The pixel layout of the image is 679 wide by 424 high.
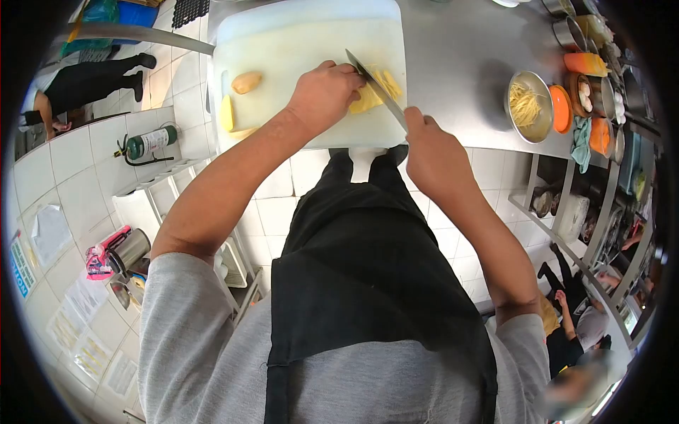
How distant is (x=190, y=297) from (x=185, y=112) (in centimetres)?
164.0

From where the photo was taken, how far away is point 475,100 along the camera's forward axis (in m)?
0.38

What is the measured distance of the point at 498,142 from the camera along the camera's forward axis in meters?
0.40

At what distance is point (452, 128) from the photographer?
0.39m

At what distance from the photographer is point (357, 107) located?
1.196 feet

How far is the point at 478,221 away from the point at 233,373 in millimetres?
310

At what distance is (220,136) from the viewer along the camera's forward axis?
15.60 inches

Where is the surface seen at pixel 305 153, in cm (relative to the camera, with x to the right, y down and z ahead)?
(-19.5, -32.5, 128.3)

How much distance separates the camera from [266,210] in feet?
4.82

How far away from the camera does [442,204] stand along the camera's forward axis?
0.25 metres

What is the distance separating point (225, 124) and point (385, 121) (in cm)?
32.0

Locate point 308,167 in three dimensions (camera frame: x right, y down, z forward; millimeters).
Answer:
(-177, -239, 1294)

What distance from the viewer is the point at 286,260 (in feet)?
0.78

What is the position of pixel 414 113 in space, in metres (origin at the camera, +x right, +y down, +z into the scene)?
(0.107, -0.131, 0.269)

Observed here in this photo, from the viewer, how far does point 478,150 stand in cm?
117.4
